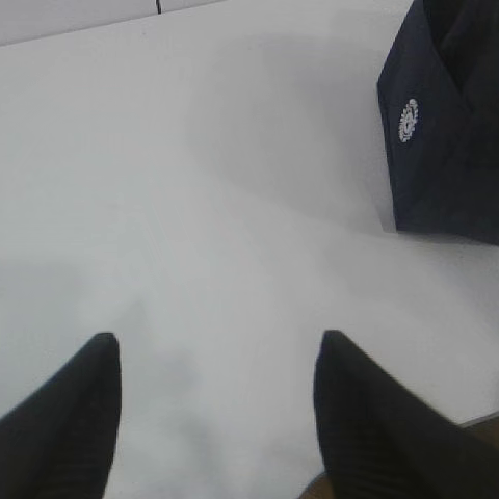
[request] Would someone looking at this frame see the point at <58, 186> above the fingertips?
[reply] Yes.
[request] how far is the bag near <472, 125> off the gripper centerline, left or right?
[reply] Best guess: 172 millimetres to the right.
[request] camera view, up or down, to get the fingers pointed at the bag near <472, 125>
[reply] Up.
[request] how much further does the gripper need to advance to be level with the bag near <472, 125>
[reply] About 244 millimetres.
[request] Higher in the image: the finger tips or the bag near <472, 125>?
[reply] The bag near <472, 125> is higher in the image.
